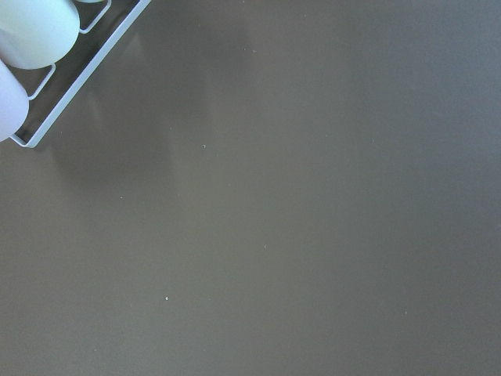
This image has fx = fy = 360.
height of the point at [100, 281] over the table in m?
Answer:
around 0.000 m
